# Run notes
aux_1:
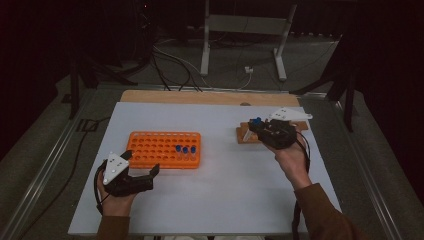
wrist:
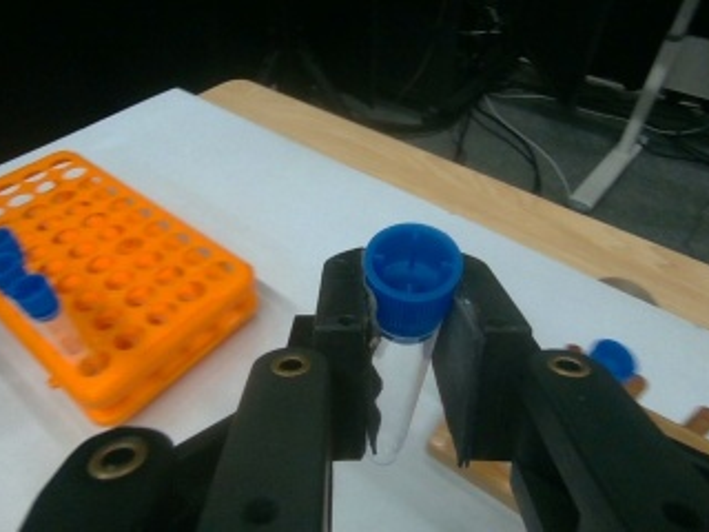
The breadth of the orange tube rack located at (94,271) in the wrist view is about 124 mm.
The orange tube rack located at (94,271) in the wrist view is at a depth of 321 mm.
